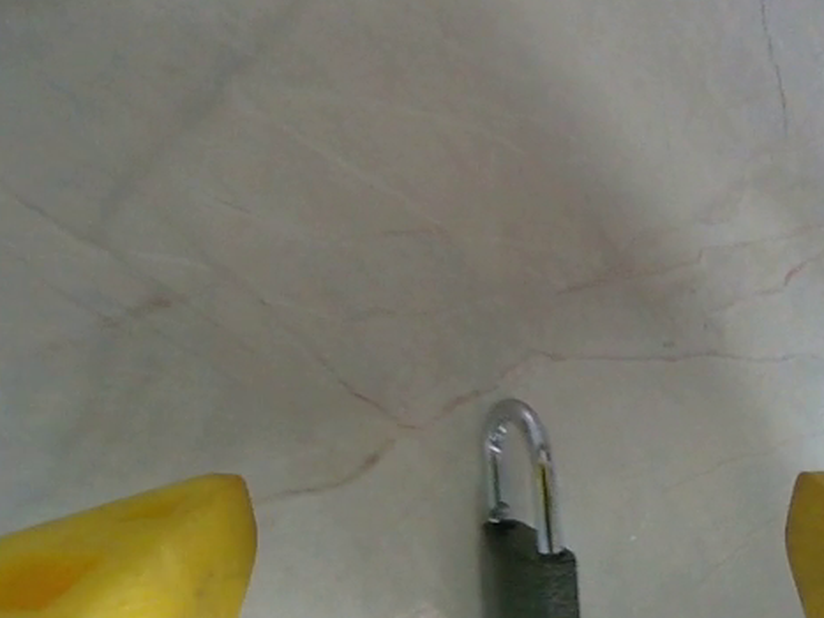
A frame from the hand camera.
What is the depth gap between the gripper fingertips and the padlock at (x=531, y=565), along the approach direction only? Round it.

1 inch

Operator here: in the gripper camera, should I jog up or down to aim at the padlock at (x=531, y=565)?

down

